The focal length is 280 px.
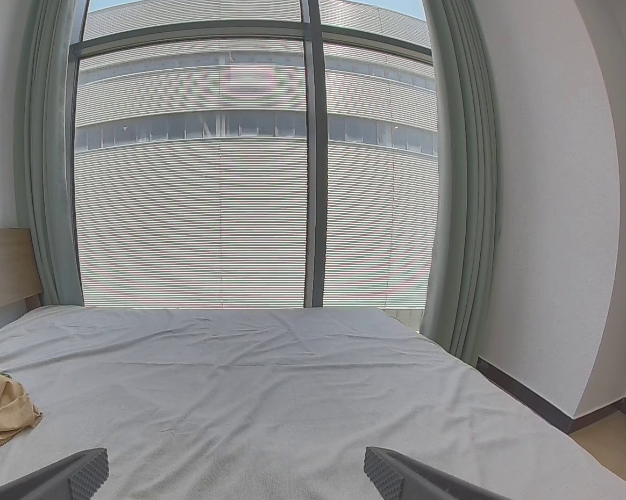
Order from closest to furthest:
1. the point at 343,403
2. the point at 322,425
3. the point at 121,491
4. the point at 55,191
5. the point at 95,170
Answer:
the point at 121,491 < the point at 322,425 < the point at 343,403 < the point at 55,191 < the point at 95,170

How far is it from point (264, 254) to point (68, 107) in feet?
4.953

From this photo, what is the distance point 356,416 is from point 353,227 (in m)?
1.165

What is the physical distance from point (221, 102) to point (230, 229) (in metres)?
0.738

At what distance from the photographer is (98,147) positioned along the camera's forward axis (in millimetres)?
1302

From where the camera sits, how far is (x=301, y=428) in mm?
491

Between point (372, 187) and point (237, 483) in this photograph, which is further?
point (372, 187)

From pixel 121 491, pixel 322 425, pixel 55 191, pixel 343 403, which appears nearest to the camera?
pixel 121 491

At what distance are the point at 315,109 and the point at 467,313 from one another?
143.7 cm

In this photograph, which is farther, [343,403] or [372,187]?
[372,187]

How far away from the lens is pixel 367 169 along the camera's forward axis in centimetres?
162.1

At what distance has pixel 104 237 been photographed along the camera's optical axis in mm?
1309

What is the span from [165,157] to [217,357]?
1199mm

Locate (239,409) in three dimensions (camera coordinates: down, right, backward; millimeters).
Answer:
(346, -149, -527)

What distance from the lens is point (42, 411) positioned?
35.6 centimetres

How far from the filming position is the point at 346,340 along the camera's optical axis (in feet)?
3.370

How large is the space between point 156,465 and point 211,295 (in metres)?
1.214

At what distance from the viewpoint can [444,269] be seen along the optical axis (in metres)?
1.599

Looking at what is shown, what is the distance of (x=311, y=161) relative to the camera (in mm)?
1557

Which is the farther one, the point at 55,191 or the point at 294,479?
the point at 55,191

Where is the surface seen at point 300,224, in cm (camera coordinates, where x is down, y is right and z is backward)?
(-14.5, -6.7, -163.6)

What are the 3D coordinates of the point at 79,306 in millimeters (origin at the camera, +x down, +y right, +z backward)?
(265, -1269, -1159)

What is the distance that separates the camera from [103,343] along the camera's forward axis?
75.8cm
